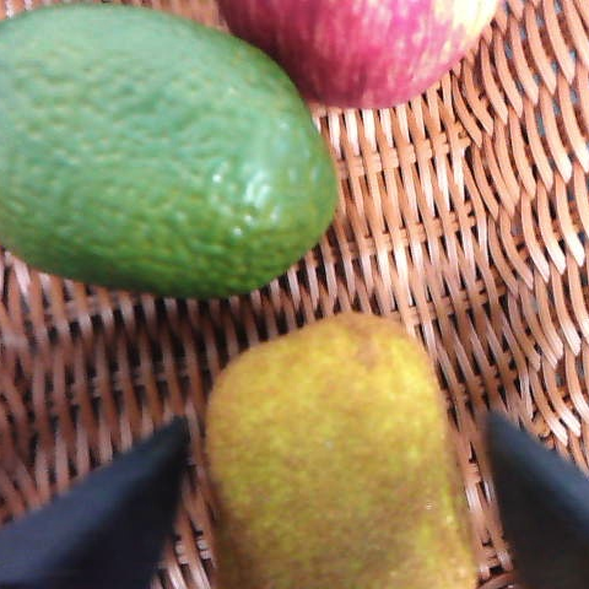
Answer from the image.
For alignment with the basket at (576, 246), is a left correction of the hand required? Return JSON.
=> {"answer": false}
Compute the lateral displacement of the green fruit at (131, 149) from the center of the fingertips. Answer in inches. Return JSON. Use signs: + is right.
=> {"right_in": -1.5}
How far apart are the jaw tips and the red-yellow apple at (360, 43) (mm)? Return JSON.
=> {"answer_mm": 82}
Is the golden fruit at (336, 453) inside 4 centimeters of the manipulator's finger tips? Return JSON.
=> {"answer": true}
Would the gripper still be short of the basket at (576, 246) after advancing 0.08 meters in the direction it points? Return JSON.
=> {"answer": false}
